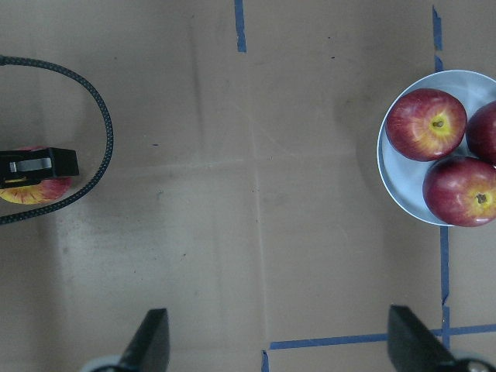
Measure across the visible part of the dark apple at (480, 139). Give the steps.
Physical size ≈ 5.6 cm
Edge pixels: (480, 108), (480, 158)
Size in pixels = 158 - 108 = 50 px
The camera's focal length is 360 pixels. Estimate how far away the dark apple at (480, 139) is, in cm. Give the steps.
Distance = focal length × physical size / size in pixels = 360 × 5.6 / 50 = 40.3 cm
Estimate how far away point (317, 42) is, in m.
0.43
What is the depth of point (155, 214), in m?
0.44
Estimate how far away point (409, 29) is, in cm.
42.6
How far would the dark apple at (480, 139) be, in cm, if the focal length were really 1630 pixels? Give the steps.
Distance = focal length × physical size / size in pixels = 1630 × 5.6 / 50 = 182.6 cm
